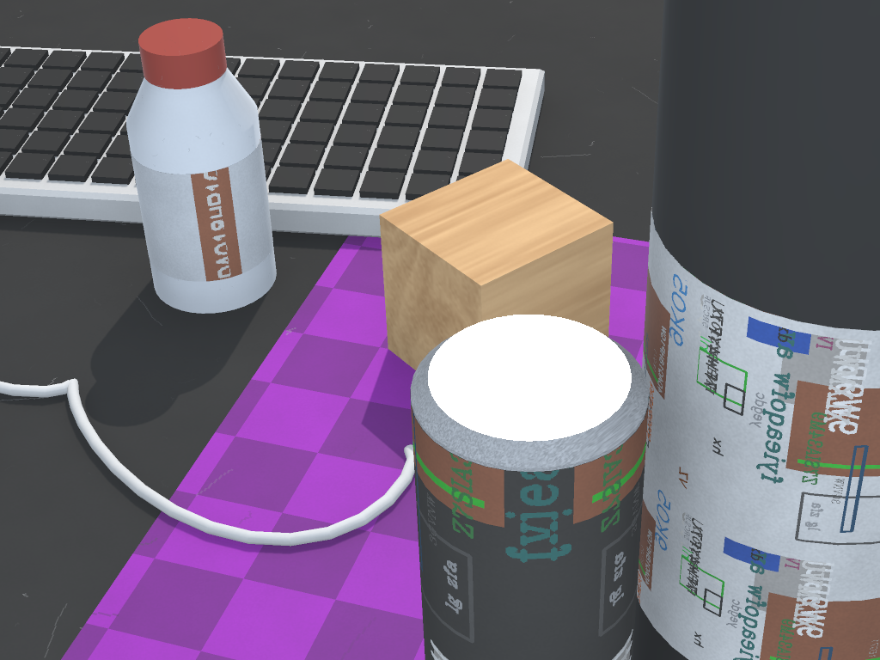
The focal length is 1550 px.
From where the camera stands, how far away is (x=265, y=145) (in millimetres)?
662

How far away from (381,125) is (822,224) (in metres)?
0.39

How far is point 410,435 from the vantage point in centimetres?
53.3

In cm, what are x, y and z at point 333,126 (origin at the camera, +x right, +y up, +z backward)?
(-4.7, 8.8, -67.5)

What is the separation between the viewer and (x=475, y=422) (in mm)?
330

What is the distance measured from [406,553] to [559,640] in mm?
137

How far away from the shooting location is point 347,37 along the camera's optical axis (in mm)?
782

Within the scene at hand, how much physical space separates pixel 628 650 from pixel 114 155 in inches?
14.55

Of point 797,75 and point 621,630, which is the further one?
point 621,630

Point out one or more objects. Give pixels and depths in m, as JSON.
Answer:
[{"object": "bottle", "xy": [199, 172], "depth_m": 0.558}]

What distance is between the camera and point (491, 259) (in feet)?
1.69

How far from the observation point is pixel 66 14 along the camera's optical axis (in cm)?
81.5

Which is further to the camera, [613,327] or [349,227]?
[349,227]

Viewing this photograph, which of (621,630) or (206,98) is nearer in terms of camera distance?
(621,630)

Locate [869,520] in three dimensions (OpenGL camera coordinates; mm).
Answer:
(97, -43, -349)

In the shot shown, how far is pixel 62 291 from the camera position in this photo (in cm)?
61.0

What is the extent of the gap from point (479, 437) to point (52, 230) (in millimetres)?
367

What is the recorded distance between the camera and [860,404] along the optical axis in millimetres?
329
